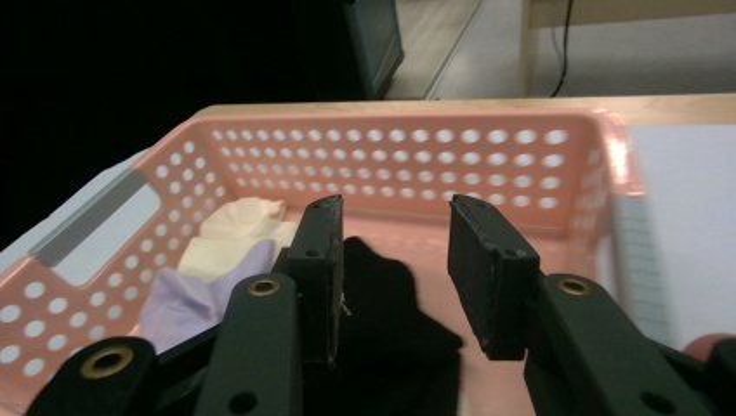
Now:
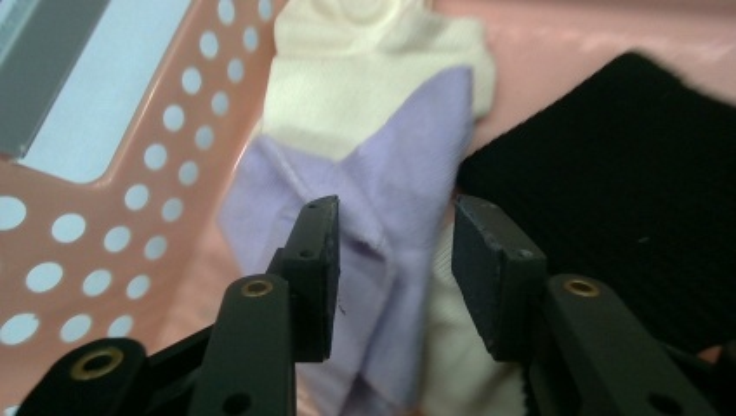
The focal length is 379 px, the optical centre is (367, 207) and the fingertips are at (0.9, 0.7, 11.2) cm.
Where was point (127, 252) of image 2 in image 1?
[80, 329]
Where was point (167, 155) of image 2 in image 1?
[121, 280]
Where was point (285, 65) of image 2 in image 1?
[198, 240]
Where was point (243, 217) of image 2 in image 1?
[153, 317]
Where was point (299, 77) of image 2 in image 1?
[203, 246]
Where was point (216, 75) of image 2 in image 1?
[161, 244]
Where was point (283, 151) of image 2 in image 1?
[183, 278]
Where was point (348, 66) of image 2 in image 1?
[230, 242]
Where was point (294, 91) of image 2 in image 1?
[198, 252]
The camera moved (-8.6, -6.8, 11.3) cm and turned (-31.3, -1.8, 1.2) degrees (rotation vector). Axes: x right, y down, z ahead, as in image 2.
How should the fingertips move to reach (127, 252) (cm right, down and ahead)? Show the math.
Same point in image 1: (80, 329)
Lens distortion: small
With the camera's turn undone = (80, 329) rotated by (31.3, 1.8, -1.2) degrees = (105, 122)
Parallax in y = 122 - 252 = -130 px
Pixels from centre = 122 - 207 = -85 px
Depth = (focal length * move down - pixels from centre * move ahead) / parallax = (379 * (-6.8) - (-85) * 11.3) / (-130) = (-2577.2 - (-960.5)) / (-130) = -1616.7 / (-130) = 12.4 cm
Right of the camera = (x - centre x) * depth / focal length = (127 - 367) * 12.4 / 379 = -7.9 cm
Down from the camera = (y - centre y) * depth / focal length = (252 - 207) * 12.4 / 379 = 1.5 cm
From the fingertips = (right, down, depth) - fingertips = (-7.9, 1.5, 12.4) - (0.9, 0.7, 11.2) = (-8.8, 0.8, 1.2) cm
Between the fingers? no
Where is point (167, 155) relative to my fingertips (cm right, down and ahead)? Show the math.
Same point in image 1: (121, 280)
Lens distortion: small
With the camera's turn undone = (121, 280) rotated by (31.3, 1.8, -1.2) degrees = (127, 72)
Parallax in y = 72 - 155 = -83 px
Pixels from centre = 72 - 207 = -135 px
Depth = (focal length * move down - pixels from centre * move ahead) / parallax = (379 * (-6.8) - (-135) * 11.3) / (-83) = (-2577.2 - (-1525.5)) / (-83) = -1051.7 / (-83) = 12.7 cm
Right of the camera = (x - centre x) * depth / focal length = (167 - 367) * 12.7 / 379 = -6.7 cm
Down from the camera = (y - centre y) * depth / focal length = (155 - 207) * 12.7 / 379 = -1.7 cm
From the fingertips = (right, down, depth) - fingertips = (-6.7, -1.7, 12.7) - (0.9, 0.7, 11.2) = (-7.6, -2.4, 1.5) cm
Between the fingers? no
